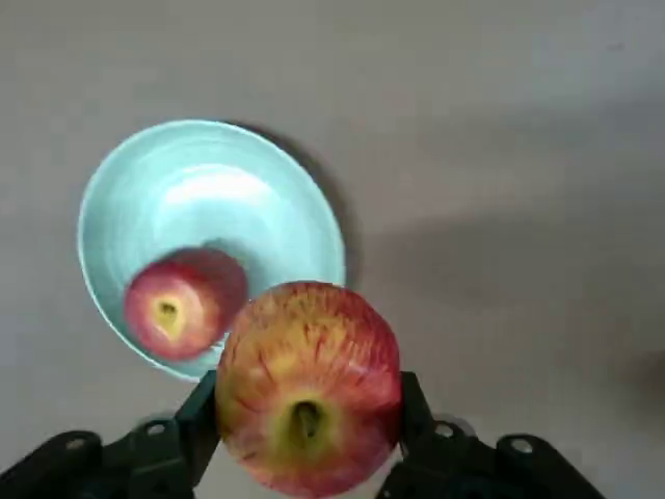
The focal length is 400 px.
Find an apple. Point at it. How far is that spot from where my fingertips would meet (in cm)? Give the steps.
Where the fingertips would meet: at (312, 386), depth ≈ 15.6 cm
Apple: at (308, 387), depth ≈ 11.8 cm
Forward = object depth − fingertip depth = 11.8 − 15.6 = -3.8 cm
Right of the fingertips ≈ 0.1 cm
Down from the fingertips ≈ -1.2 cm
Distance = √(forward² + right² + down²) = √((-3.8)² + 0.1² + (-1.2)²) = 4.0 cm
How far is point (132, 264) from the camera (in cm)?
31.9
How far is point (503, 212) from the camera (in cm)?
28.5
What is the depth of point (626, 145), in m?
0.265
